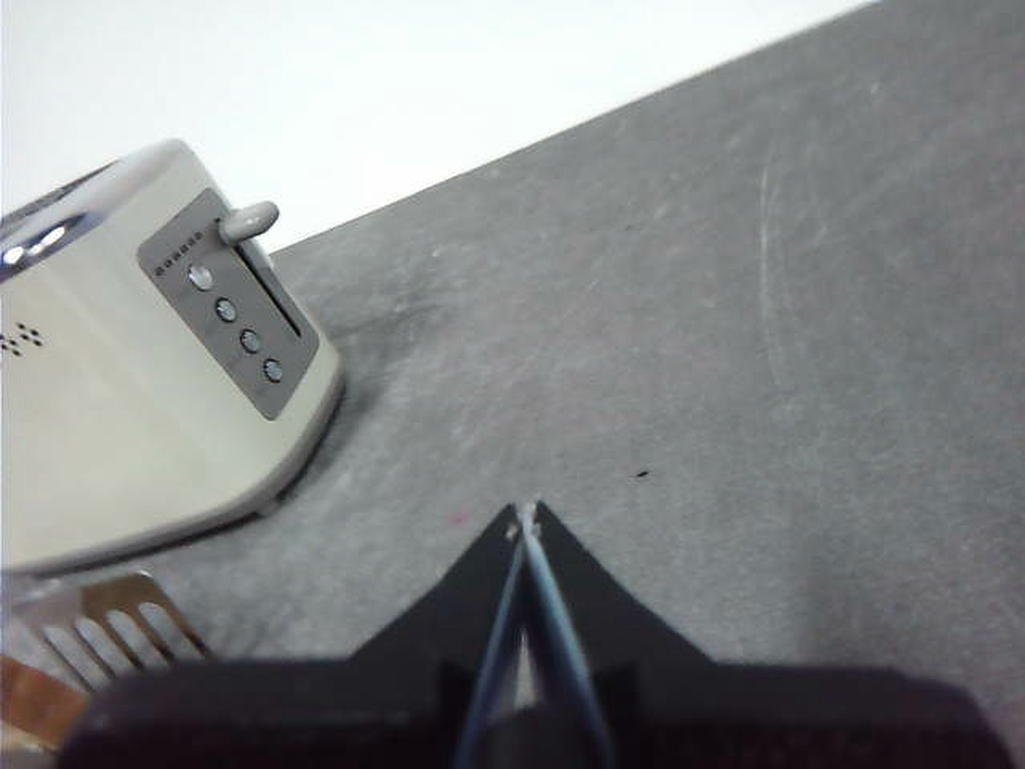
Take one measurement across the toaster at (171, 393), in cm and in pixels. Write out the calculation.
True span ≈ 21.4 cm
Opposite edges: (170, 141), (173, 537)
Span in the image = sqrt((173 - 170)^2 + (537 - 141)^2) = 396 px
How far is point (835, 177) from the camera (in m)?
0.439
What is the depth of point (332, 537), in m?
0.366
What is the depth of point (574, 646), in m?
0.082
